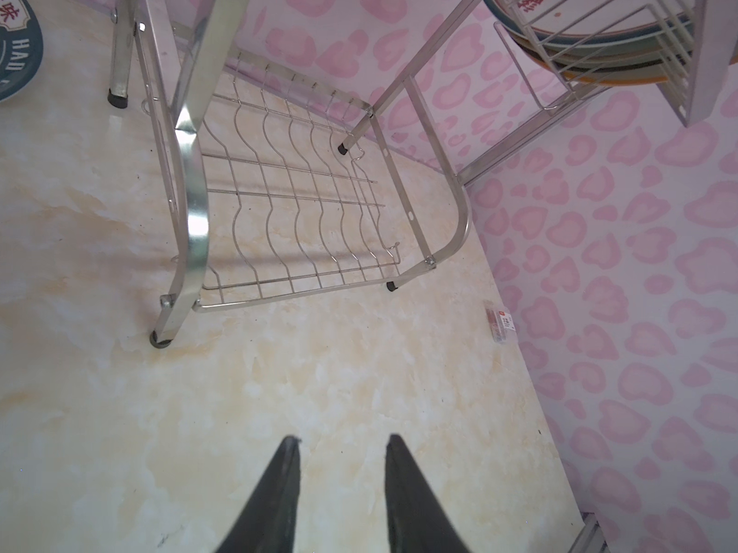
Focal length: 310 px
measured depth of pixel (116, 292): 22.9 cm
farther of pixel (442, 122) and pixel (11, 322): pixel (442, 122)
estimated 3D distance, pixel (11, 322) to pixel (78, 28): 28.6 cm
